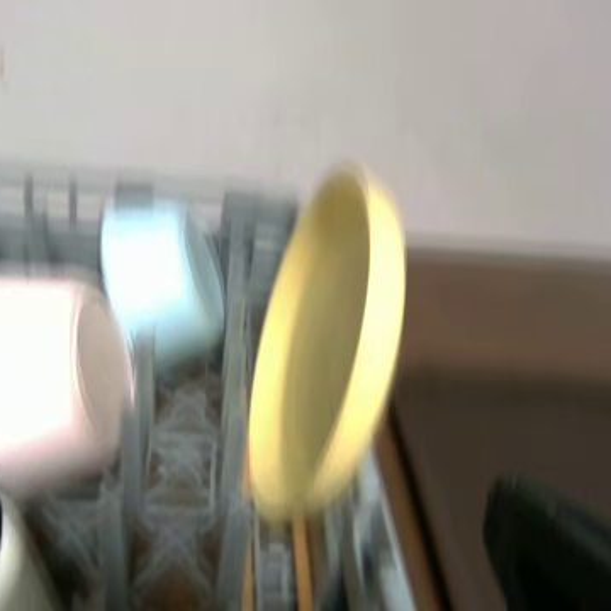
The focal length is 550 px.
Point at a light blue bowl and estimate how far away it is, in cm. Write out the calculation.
Position in the image: (158, 262)
Edges: (150, 207), (176, 363)
Span in the image = sqrt((176 - 150)**2 + (363 - 207)**2) = 158 px
Actual span ~ 10.4 cm
Depth = focal length * actual span / span in the image = 550 * 10.4 / 158 = 36.2 cm
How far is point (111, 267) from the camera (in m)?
0.332
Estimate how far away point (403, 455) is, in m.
0.380
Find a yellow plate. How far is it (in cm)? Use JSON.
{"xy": [331, 328], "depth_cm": 32.0}
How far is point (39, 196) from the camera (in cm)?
50.6
